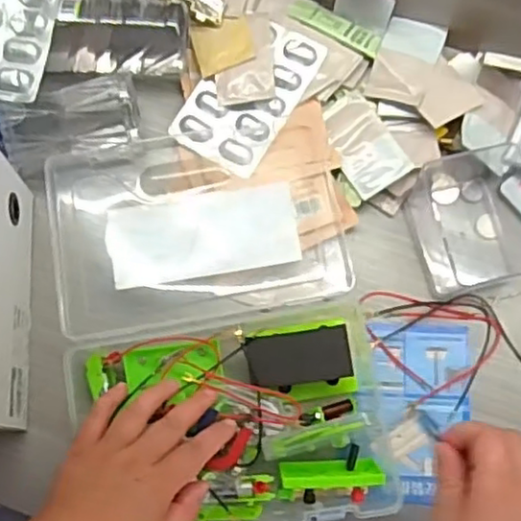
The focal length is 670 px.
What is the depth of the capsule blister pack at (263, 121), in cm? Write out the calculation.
Opposite edges: (293, 30), (207, 160)
True size ≈ 13.3 cm
Size in the image = √((293 - 207)² + (160 - 30)²) = 156 px
Depth = focal length · true size / size in the image = 670 · 13.3 / 156 = 57.1 cm
